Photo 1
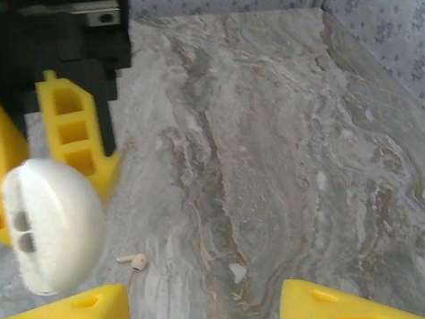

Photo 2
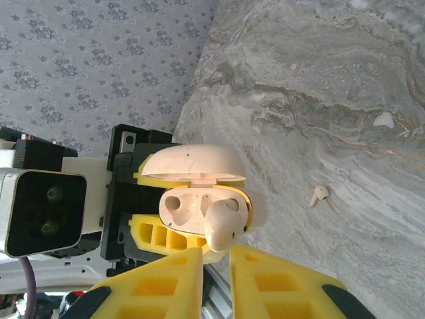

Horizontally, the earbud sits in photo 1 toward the left.
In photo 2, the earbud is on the right.
